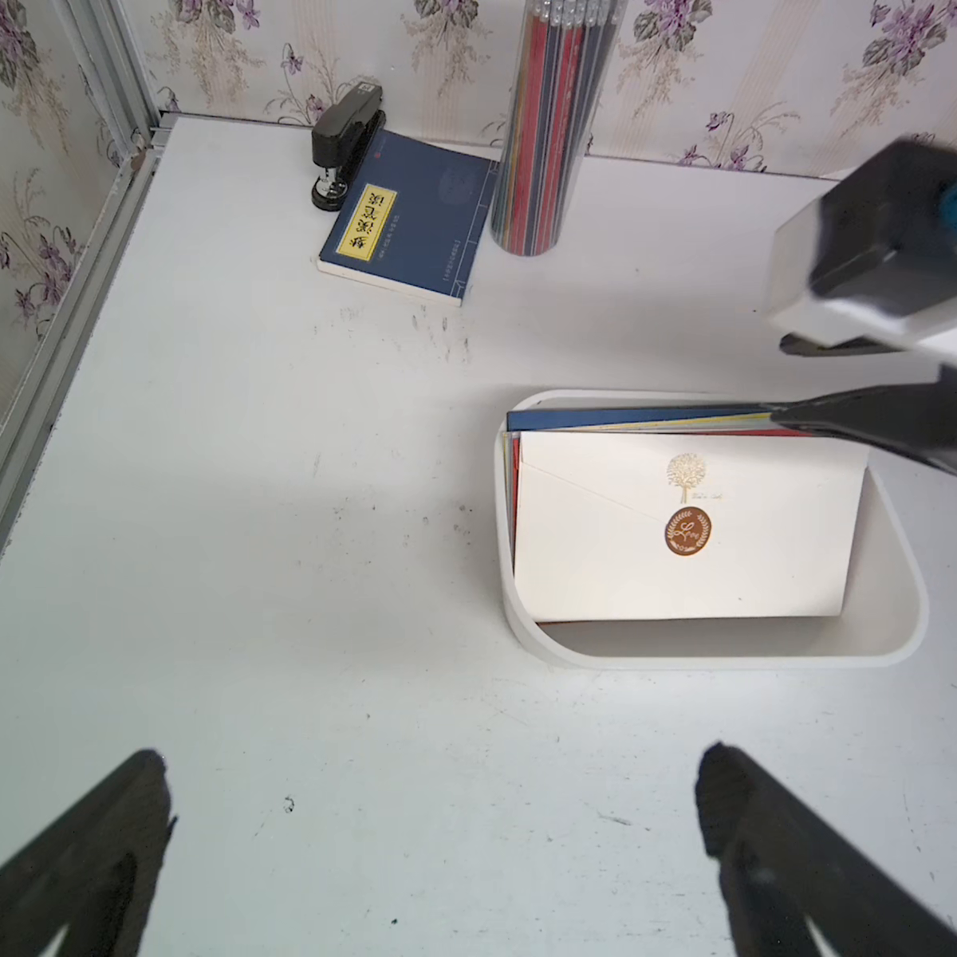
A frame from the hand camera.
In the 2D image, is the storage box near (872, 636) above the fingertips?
Yes.
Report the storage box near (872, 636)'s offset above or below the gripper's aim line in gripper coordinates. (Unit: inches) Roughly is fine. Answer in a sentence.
For the arm to point straight at the storage box near (872, 636), its up/down shift in the gripper frame is 6 in down.
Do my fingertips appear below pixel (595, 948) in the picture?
No.
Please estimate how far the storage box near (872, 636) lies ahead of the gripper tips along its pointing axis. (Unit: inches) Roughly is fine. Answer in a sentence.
Counting only the direction the gripper points, the storage box near (872, 636) is ahead of the jaw tips by 7 in.
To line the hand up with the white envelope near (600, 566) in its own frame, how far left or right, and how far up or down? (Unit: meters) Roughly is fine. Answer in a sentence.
The sideways and vertical offset from the gripper's axis to the white envelope near (600, 566) is 0.09 m right and 0.10 m down.
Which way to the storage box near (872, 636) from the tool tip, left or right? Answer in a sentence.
To grasp the storage box near (872, 636), the jaws have to slide right.
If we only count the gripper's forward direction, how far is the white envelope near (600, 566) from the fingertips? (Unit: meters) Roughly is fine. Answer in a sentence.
The axial distance from the jaws to the white envelope near (600, 566) is 0.20 m.
